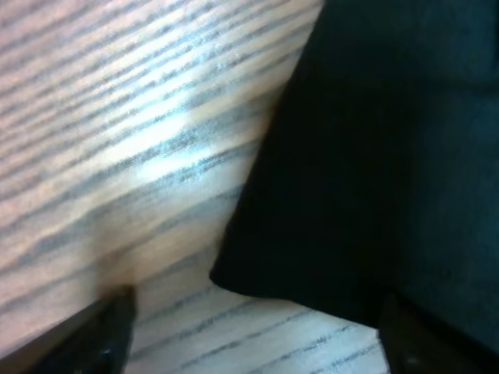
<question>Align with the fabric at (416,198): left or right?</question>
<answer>right</answer>
